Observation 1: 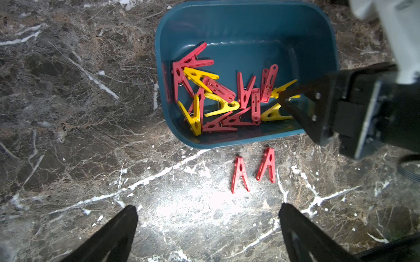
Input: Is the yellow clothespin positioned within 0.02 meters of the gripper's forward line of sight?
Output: no
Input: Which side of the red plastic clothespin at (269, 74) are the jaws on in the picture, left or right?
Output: left
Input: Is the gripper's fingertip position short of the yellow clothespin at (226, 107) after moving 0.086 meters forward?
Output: yes
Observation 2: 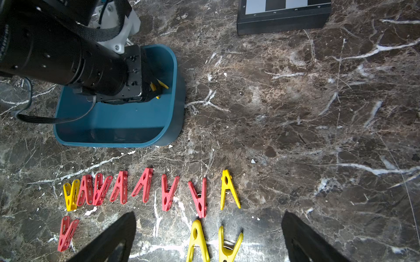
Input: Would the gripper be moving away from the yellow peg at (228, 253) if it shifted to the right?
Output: no
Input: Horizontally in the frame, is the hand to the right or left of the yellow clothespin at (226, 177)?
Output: left
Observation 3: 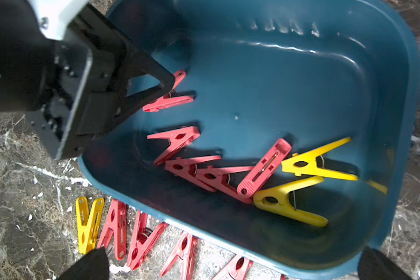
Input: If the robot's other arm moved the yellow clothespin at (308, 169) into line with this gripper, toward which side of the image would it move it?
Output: left
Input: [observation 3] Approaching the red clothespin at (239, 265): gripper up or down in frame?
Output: down
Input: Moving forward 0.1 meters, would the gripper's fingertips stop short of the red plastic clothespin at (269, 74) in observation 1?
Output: yes
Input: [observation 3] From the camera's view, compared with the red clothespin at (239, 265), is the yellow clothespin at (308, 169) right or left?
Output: right
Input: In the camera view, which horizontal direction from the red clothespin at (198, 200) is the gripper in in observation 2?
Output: right
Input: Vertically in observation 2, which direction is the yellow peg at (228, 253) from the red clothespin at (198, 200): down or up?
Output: down
